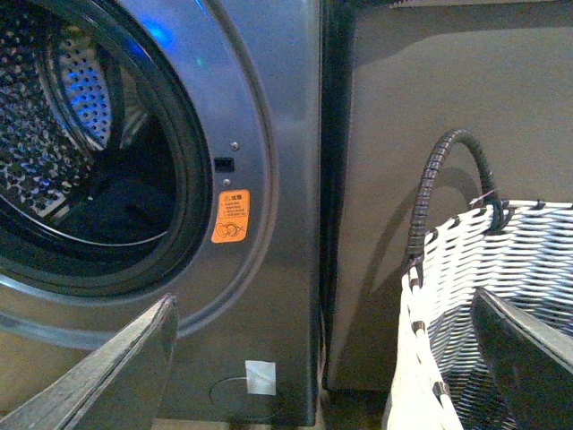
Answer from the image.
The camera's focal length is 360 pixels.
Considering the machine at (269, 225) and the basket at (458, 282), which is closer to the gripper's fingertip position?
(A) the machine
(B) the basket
(A) the machine

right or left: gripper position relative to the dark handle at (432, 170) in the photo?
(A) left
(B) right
(A) left

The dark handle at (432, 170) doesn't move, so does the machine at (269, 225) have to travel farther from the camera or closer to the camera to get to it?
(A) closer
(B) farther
(A) closer

